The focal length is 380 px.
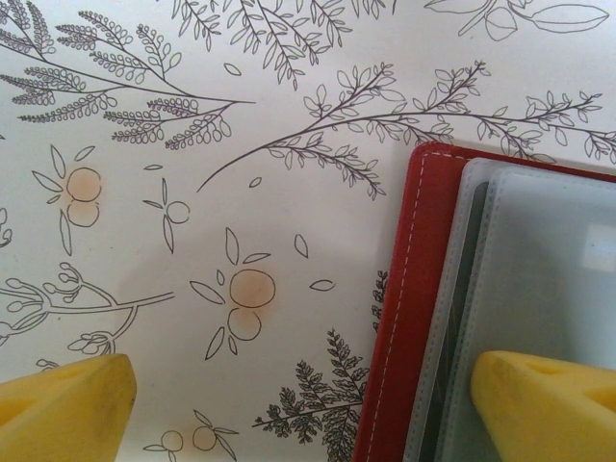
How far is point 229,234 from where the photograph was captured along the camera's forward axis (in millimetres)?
106

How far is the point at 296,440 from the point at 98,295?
0.069 meters

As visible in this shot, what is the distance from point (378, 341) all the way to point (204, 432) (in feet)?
0.179

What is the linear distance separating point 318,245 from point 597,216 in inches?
2.70

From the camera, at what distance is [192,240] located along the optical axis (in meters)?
0.106

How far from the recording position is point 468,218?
92mm

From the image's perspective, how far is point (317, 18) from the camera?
0.108 m

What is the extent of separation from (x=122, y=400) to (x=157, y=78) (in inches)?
3.45

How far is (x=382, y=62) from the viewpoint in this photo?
4.19 inches

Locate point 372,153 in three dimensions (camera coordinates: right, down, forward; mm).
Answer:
(17, -22, 105)

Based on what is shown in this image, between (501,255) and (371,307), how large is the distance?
3.6 cm

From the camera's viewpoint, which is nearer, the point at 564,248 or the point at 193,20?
the point at 564,248

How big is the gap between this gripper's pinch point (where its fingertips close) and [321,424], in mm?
20

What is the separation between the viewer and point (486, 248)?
0.091m

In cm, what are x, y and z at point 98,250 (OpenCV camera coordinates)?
(-6.1, 0.6, 10.7)

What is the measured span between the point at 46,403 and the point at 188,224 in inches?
2.13

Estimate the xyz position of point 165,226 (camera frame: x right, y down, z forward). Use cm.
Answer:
(-4.2, -0.1, 10.7)

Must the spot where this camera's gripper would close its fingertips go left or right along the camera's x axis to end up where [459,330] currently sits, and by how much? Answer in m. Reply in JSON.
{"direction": "right", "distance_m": 0.036}

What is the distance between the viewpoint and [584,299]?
92 millimetres

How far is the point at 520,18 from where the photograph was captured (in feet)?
0.345

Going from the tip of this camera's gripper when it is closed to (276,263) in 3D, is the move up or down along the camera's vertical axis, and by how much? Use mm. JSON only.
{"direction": "up", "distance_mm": 26}

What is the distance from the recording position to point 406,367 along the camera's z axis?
0.098 metres

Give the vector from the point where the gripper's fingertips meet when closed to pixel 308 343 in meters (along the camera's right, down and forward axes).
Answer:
(-0.003, -0.004, 0.010)
